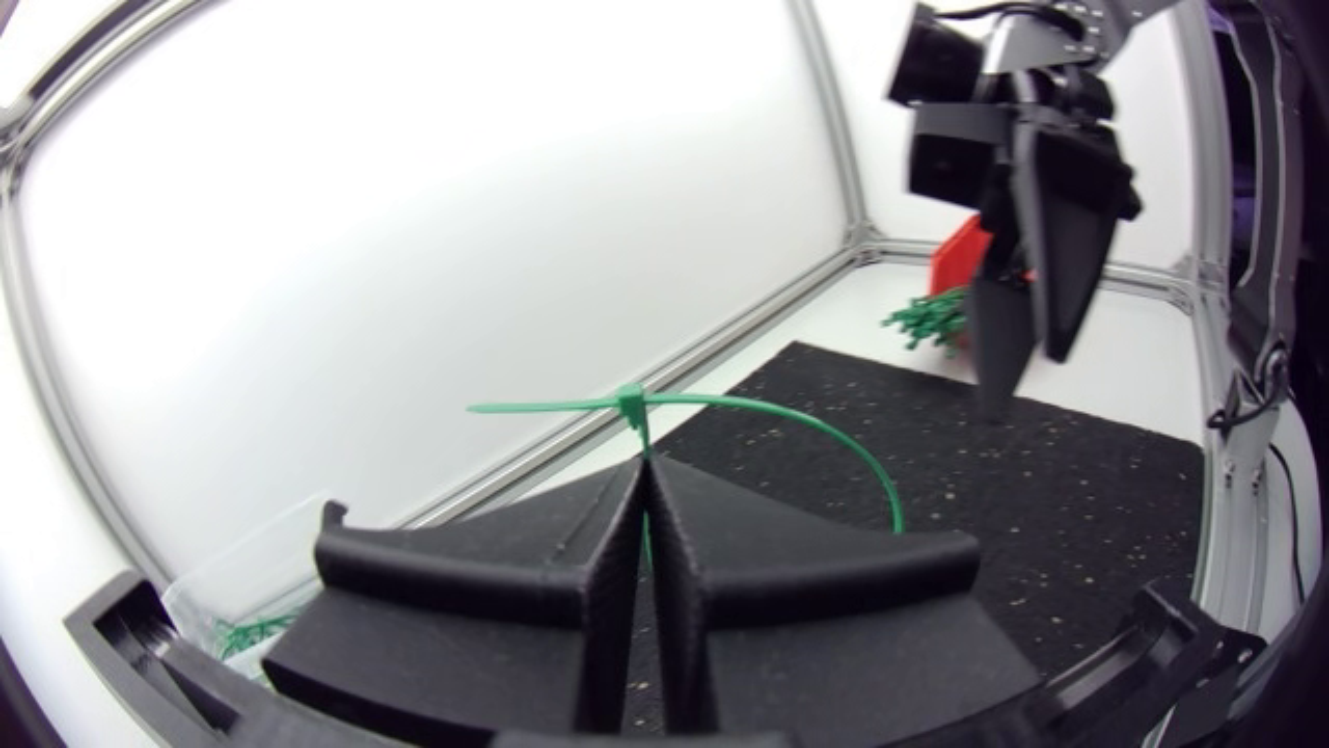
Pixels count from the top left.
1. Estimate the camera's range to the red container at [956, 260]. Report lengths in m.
about 0.535 m
